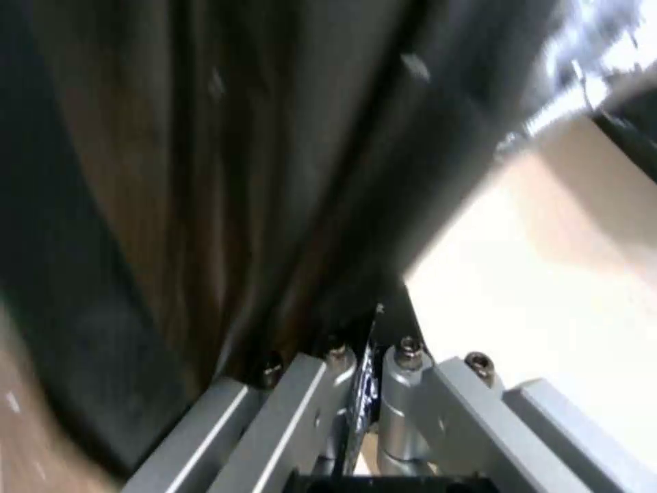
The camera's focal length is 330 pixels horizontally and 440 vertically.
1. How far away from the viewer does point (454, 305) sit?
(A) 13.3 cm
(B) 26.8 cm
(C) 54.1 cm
(C) 54.1 cm
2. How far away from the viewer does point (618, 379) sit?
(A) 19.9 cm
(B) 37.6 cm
(B) 37.6 cm
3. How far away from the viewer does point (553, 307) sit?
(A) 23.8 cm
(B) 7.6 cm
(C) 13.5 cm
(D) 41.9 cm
(D) 41.9 cm
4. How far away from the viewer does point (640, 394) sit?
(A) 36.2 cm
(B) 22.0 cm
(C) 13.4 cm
(A) 36.2 cm
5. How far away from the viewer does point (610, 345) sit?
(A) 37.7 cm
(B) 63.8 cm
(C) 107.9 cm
(A) 37.7 cm
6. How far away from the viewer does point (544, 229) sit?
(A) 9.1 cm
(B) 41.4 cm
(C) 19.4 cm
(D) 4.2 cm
(B) 41.4 cm
